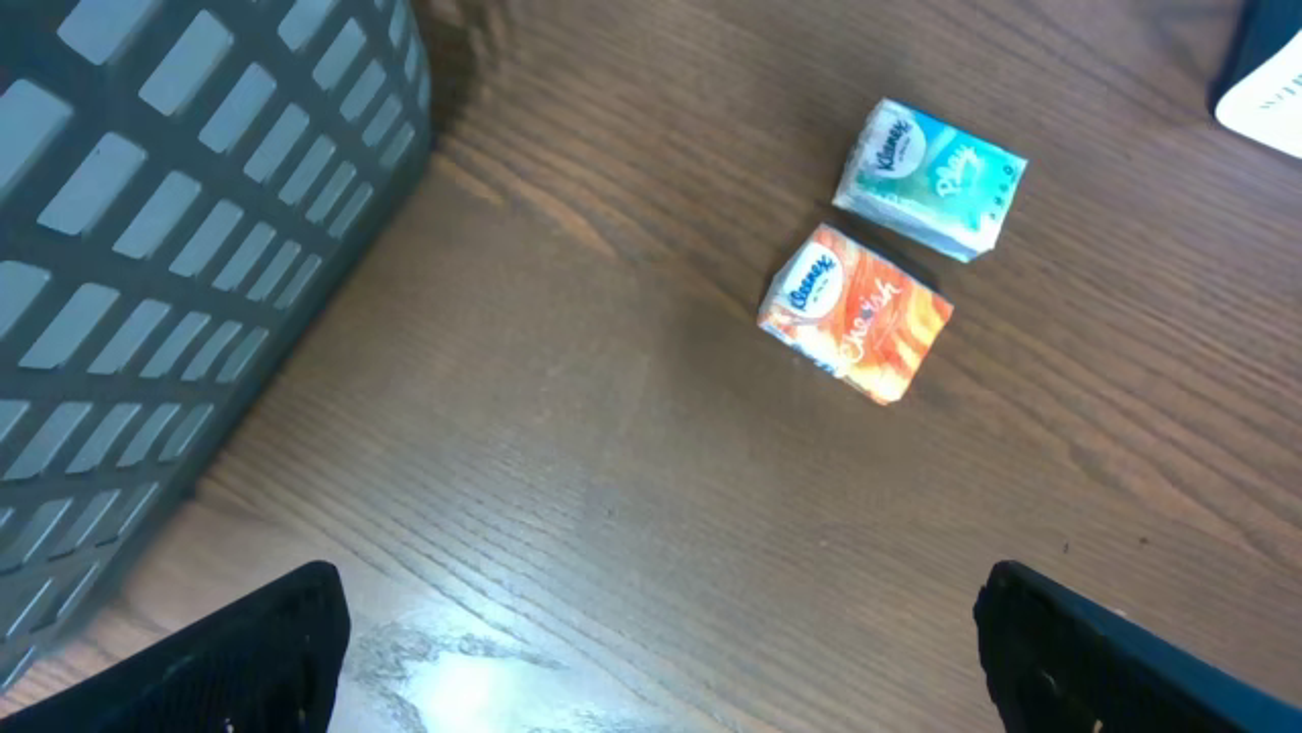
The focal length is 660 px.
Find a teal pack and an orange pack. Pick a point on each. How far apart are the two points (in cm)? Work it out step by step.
Teal pack: at (928, 182), depth ~ 30.6 cm
Orange pack: at (847, 308), depth ~ 29.9 cm
Gap across the image ~ 7.2 cm
Depth gap = 30.6 - 29.9 = 0.7 cm
Total distance = sqrt(gap across the image**2 + depth gap**2) = sqrt(7.2**2 + 0.7**2) = 7.2 cm
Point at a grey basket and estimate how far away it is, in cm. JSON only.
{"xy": [214, 123], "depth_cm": 17.7}
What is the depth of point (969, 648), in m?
0.307
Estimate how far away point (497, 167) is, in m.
0.334
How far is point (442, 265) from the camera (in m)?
0.326
